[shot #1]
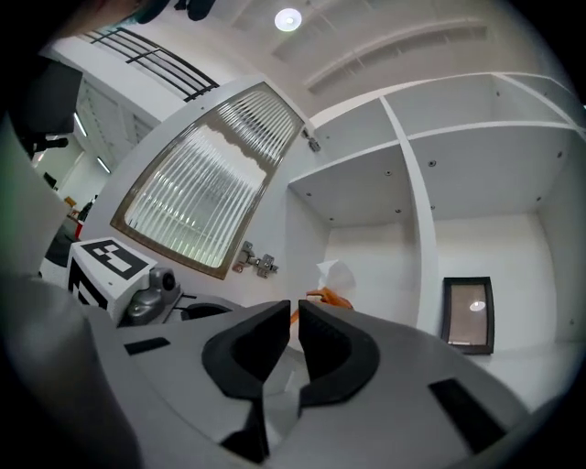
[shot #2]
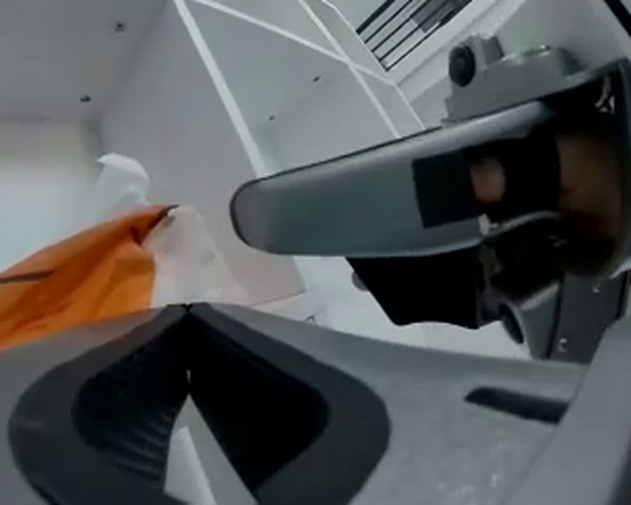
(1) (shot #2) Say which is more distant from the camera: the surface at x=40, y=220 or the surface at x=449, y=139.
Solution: surface at x=40, y=220
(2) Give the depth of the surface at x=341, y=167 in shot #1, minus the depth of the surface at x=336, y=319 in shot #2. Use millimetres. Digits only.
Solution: -382
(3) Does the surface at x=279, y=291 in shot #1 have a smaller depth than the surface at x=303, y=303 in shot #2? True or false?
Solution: False
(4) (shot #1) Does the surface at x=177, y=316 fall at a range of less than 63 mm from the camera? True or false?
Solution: False
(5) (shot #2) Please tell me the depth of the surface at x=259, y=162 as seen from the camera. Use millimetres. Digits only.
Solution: 226
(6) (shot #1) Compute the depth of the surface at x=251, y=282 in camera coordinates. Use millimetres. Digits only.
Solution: 266
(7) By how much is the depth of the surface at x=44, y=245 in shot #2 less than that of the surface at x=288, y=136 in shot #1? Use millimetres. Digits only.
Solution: 100
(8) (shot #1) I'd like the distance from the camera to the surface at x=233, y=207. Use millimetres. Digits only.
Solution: 255
